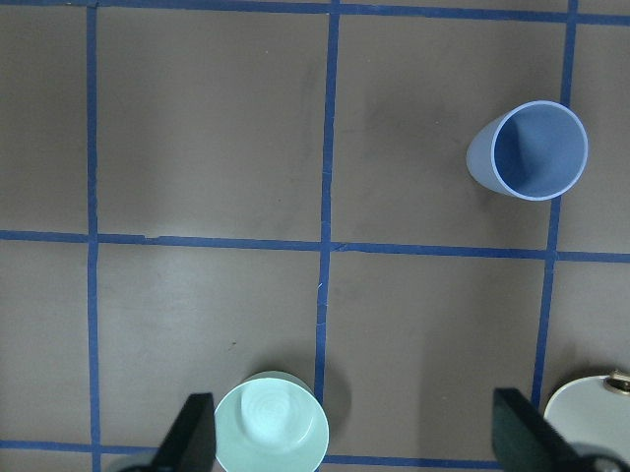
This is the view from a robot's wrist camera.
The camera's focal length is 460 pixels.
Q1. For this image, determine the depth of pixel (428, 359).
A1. About 49.3 cm

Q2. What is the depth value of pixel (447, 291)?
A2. About 48.4 cm

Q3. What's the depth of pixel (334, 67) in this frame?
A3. About 45.9 cm

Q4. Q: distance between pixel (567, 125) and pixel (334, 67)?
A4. About 22.1 cm

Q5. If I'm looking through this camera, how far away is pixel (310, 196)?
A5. About 47.4 cm

